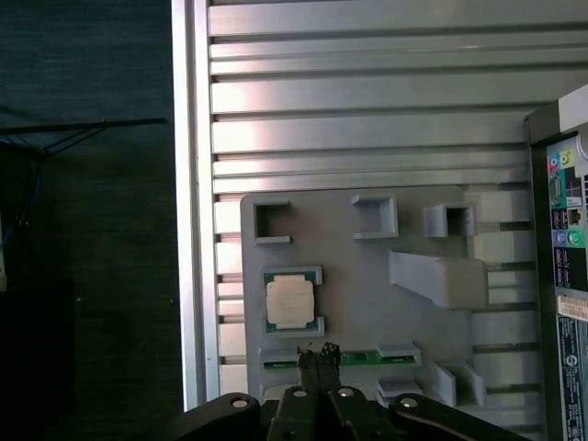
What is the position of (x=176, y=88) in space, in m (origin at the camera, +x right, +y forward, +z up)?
(-0.116, 0.363, 0.137)

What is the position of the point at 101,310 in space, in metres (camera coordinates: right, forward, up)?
(-0.631, 1.191, -0.282)

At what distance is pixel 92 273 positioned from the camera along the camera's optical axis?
1.198 metres

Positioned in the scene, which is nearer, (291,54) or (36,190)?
(291,54)

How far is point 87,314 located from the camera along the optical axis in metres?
1.192

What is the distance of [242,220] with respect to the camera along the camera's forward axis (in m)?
0.355

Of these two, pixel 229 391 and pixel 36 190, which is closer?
pixel 229 391

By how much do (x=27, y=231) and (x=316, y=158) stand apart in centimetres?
125.3

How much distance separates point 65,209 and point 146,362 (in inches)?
22.75

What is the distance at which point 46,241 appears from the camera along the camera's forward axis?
3.958 feet

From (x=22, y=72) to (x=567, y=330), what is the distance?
161.4 centimetres

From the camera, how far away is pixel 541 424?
1.152ft

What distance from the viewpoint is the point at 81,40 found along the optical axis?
1.232 meters

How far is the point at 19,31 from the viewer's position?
124.0 centimetres

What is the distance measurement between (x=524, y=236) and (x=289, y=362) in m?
0.259

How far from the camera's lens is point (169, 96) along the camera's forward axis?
3.979 feet

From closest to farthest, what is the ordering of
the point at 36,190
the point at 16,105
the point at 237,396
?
the point at 237,396 < the point at 36,190 < the point at 16,105

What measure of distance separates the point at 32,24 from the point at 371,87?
1.423 metres

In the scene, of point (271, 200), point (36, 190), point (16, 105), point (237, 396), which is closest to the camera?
point (237, 396)

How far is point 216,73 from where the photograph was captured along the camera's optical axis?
36.5 cm

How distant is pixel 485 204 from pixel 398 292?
0.406ft

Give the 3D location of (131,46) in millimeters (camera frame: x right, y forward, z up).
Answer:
(-547, 1224, 608)

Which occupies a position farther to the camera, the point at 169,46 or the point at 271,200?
the point at 169,46
